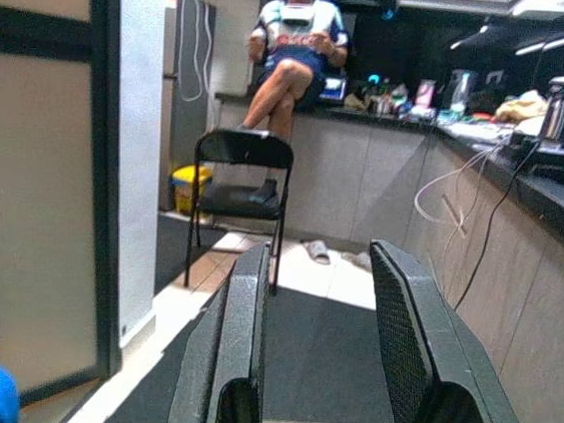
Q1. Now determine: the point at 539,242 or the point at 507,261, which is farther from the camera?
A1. point at 507,261

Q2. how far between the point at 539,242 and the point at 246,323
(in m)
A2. 0.785

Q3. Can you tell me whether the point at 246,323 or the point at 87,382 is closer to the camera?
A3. point at 246,323

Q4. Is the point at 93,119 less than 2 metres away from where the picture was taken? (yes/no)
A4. Yes.

